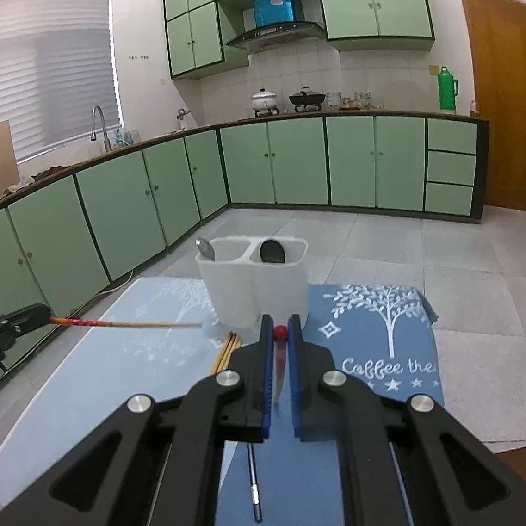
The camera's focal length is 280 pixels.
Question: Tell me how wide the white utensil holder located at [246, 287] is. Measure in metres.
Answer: 0.145 m

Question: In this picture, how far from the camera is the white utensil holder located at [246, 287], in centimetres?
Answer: 39.1 cm

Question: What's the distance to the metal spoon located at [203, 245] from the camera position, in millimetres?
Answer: 410 mm

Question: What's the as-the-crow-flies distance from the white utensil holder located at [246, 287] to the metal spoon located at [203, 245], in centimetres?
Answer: 9.1 cm

